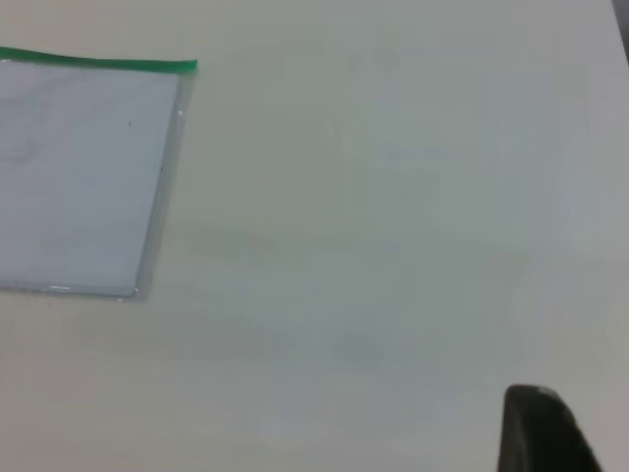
Pixel <292, 120> sits 0.617 m from the camera.
The distance from the camera to pixel <203, 466> comes out to 0.458 m.
Pixel <293, 63> sits 0.654 m from the camera.
